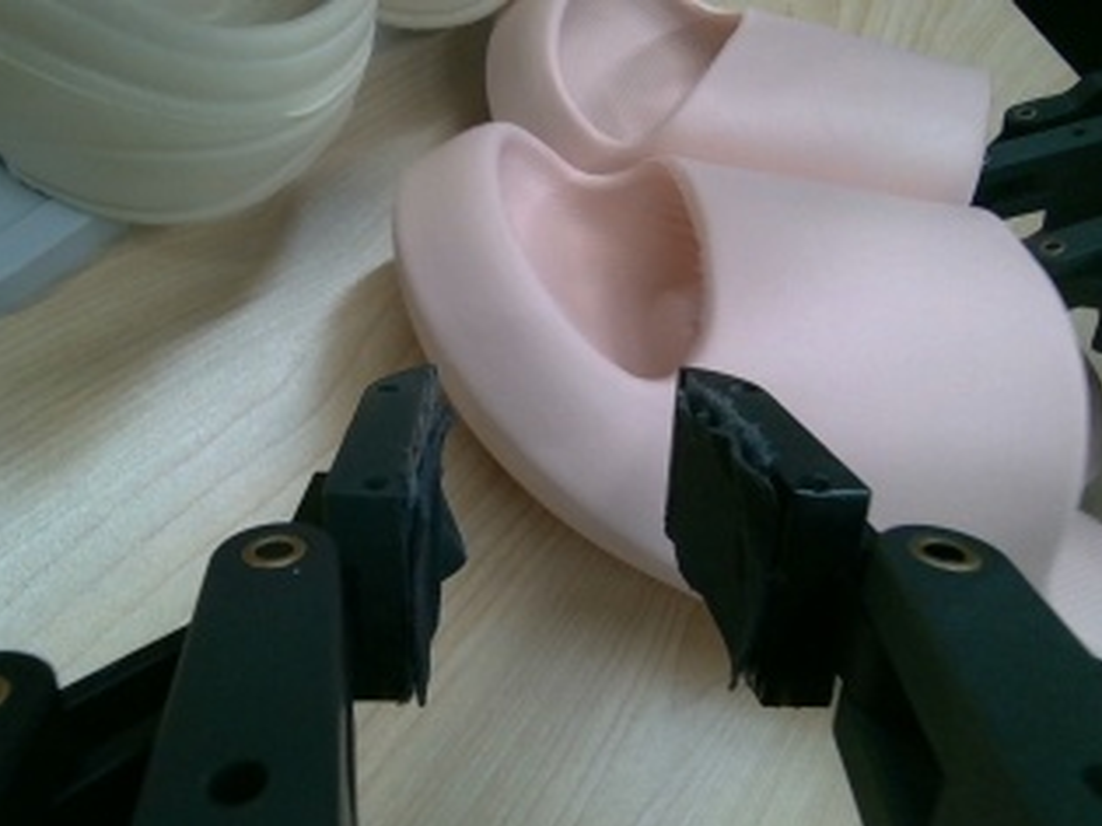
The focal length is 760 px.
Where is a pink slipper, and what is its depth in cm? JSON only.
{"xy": [634, 78], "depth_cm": 22.4}
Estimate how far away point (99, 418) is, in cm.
16.4
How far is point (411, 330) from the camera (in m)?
0.203
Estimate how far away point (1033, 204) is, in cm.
21.8
